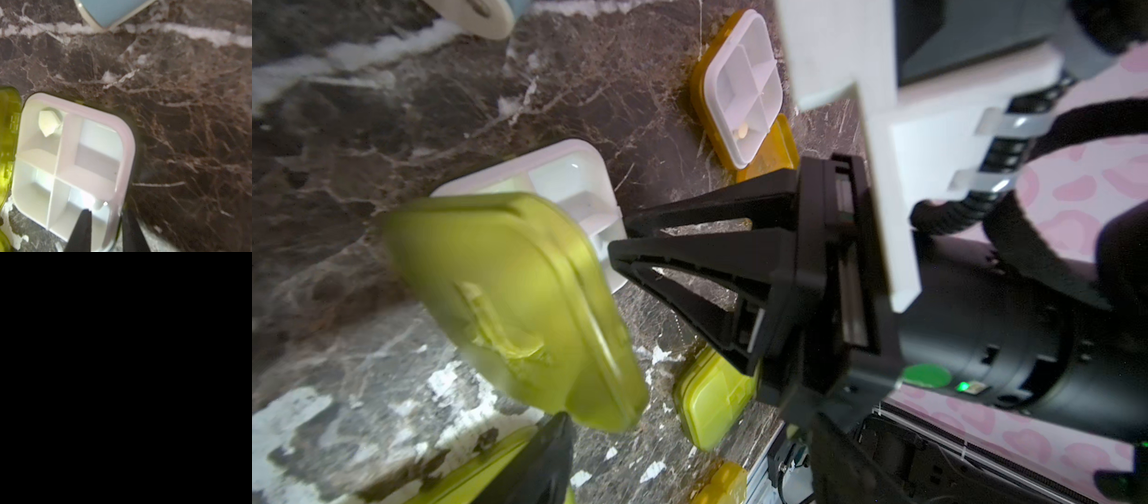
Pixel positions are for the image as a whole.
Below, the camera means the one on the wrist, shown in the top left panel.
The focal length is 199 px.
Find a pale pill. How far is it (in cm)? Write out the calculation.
Pixel: (48, 123)
Opposite edges: (41, 110), (55, 131)
Apparent span = sqrt((55 - 41)^2 + (131 - 110)^2) = 25 px
Actual span: about 1.3 cm
Depth = focal length * actual span / apparent span = 199 * 1.3 / 25 = 10.3 cm
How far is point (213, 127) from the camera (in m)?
0.088
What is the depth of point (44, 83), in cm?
12.3
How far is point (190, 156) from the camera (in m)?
0.092
